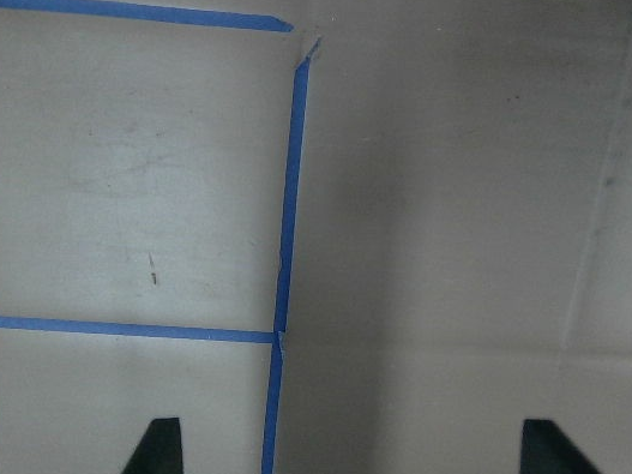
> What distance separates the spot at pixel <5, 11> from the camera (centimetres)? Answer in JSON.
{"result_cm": 38.2}
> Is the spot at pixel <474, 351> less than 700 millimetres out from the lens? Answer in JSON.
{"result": true}
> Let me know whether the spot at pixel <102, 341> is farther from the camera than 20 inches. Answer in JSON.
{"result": false}
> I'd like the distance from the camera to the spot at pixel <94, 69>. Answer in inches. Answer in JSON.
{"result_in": 15.6}
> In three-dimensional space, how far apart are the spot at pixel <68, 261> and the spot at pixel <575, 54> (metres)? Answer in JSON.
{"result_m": 0.410}
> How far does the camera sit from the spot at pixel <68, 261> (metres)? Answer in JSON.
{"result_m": 0.424}
